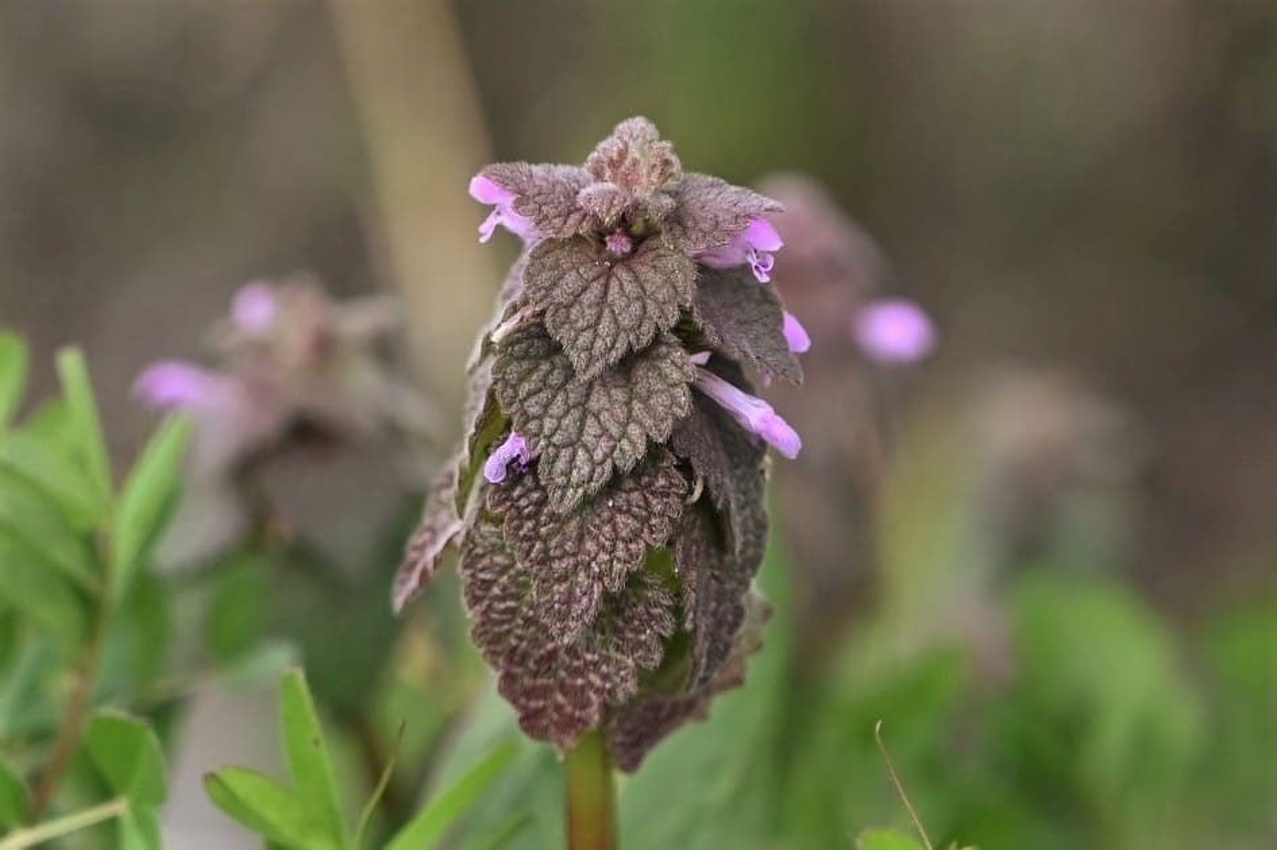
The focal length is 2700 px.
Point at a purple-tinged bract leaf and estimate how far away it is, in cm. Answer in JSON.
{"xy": [554, 660], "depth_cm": 22.2}
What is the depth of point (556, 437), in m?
0.213
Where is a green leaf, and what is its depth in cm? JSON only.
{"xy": [147, 499], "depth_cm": 26.4}
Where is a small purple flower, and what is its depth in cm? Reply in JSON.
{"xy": [751, 413], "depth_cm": 21.7}
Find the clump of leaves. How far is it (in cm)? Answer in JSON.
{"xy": [614, 443], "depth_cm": 21.2}
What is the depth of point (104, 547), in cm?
27.1
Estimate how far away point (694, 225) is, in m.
0.216
